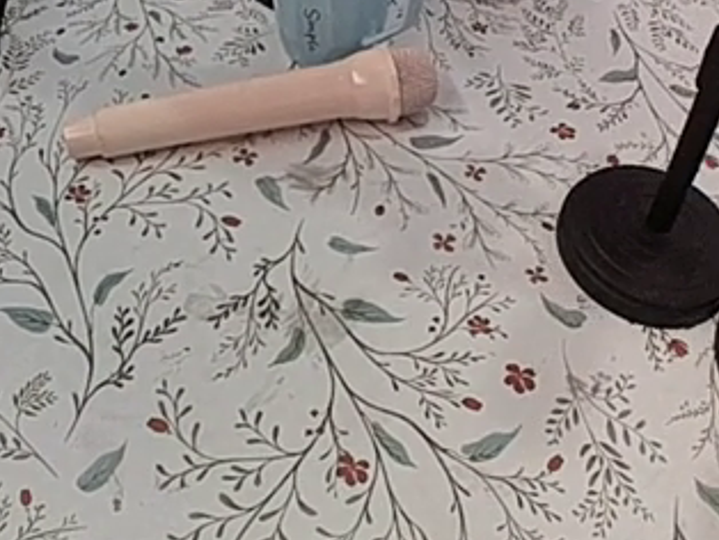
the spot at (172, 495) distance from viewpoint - 326 millimetres
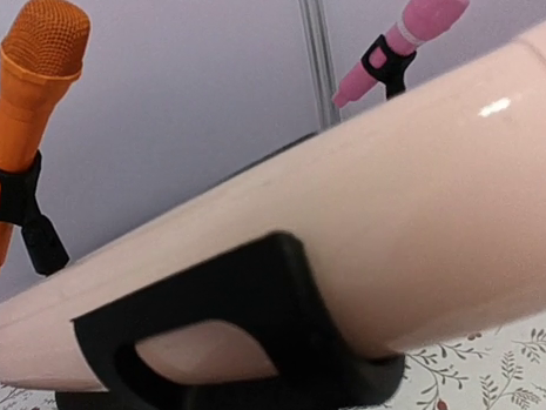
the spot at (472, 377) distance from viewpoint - 253 millimetres
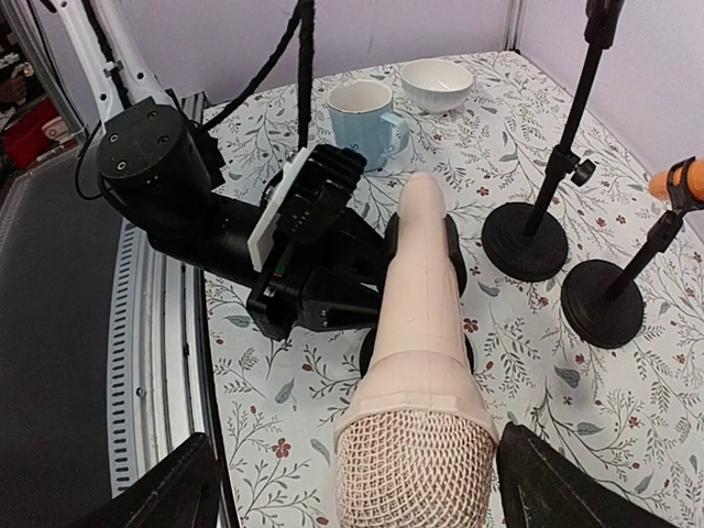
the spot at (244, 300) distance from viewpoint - 416 millimetres
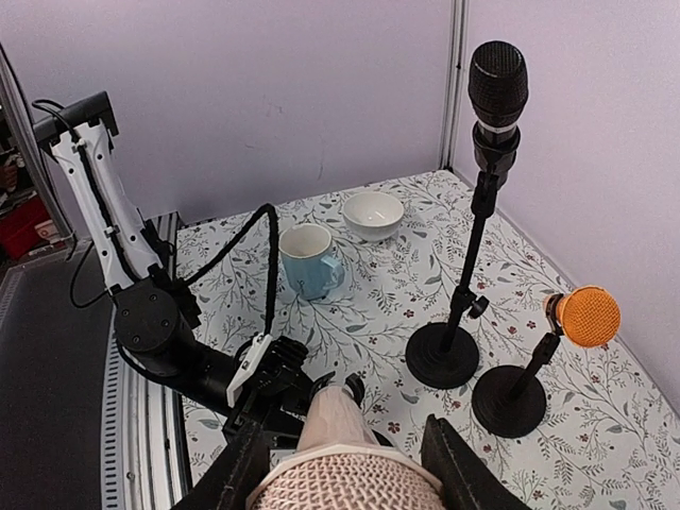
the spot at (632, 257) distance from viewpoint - 467 millimetres
